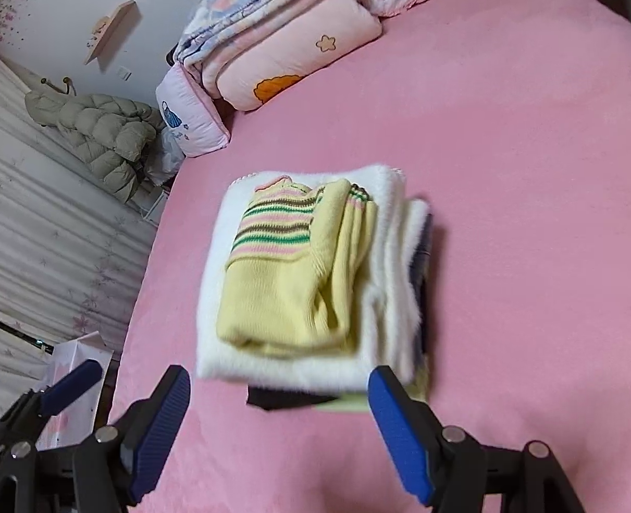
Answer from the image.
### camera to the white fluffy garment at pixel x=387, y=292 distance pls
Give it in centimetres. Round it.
30 cm

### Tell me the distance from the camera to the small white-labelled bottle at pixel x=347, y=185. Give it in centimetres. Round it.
I'd need a view that shows the small white-labelled bottle, and this one doesn't.

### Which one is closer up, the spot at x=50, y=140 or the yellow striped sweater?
the yellow striped sweater

